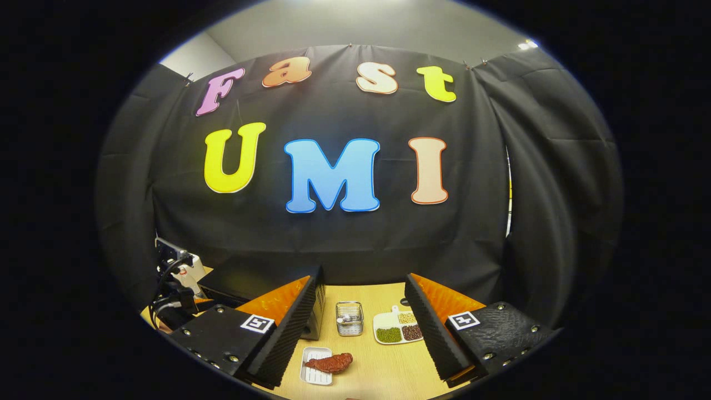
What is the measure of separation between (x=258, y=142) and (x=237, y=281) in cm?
51.7

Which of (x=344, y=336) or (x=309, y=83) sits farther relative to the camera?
(x=309, y=83)

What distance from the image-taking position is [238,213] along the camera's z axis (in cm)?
54.8

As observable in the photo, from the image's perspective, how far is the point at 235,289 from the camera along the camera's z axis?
301 mm

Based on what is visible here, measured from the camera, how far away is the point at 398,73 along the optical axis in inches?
21.65

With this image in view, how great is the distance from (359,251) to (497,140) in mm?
797

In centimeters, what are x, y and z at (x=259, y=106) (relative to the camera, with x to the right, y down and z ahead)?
(-38.2, -43.3, 51.4)

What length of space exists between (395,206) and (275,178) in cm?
42.2

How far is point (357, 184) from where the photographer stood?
575 millimetres

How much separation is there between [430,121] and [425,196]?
334 mm

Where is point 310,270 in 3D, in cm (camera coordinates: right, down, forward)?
(-12.9, 21.0, 44.7)

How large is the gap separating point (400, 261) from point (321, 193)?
1.307 feet

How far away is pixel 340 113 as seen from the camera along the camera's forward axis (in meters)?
0.55

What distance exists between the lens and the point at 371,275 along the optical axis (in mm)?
611

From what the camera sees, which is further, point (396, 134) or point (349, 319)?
point (396, 134)

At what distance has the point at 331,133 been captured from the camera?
0.55 meters

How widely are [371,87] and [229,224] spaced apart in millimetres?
812

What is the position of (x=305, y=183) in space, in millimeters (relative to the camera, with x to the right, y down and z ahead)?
(-170, -78, 562)

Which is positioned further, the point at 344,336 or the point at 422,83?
the point at 422,83

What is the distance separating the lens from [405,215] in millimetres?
598

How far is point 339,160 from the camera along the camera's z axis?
56.3 cm
